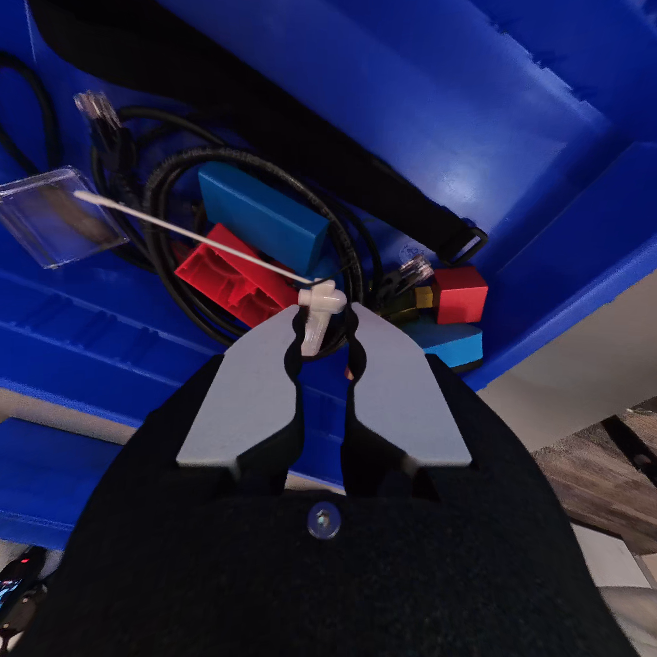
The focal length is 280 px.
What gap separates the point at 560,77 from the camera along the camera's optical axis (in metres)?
0.116

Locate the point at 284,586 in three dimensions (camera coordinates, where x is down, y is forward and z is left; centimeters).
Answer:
(3.9, 4.1, 0.7)

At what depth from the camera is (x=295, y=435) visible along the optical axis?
71 mm

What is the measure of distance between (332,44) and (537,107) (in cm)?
9.4

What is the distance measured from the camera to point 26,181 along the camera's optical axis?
124 millimetres

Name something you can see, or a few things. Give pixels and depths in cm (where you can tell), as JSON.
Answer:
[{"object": "white tie", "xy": [321, 302]}, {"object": "blue bin", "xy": [462, 117], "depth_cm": 12.7}]

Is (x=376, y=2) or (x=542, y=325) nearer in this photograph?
(x=376, y=2)

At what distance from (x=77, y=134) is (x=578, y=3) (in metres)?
0.216

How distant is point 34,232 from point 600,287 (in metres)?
0.259

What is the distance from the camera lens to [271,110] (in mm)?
121

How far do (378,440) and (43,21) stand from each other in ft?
0.618

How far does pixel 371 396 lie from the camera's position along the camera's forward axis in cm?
7.8

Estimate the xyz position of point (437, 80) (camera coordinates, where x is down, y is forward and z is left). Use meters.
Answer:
(-0.108, 0.120, -0.047)

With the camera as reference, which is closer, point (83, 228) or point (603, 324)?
point (83, 228)

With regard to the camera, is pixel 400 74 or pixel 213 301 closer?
pixel 400 74

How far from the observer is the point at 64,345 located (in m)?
0.138

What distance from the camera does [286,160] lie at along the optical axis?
0.454ft

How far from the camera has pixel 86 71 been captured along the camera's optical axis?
0.114 metres
